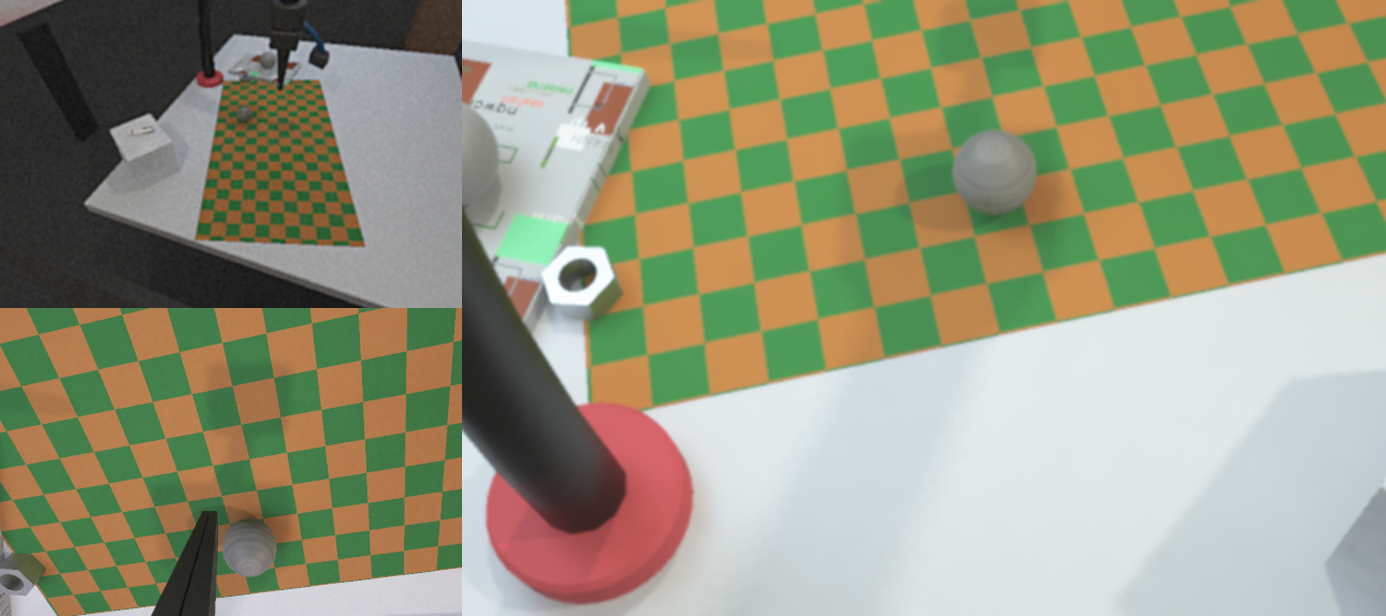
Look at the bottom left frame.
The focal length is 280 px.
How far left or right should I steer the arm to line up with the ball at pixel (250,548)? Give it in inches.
0.6 in right to line up with the ball at pixel (250,548).
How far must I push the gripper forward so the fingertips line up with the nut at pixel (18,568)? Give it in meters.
Looks like 0.088 m.
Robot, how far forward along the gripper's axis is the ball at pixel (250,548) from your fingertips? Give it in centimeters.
About 6.4 cm along the axis.
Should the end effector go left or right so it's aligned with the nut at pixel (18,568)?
Pretty sure it's left.
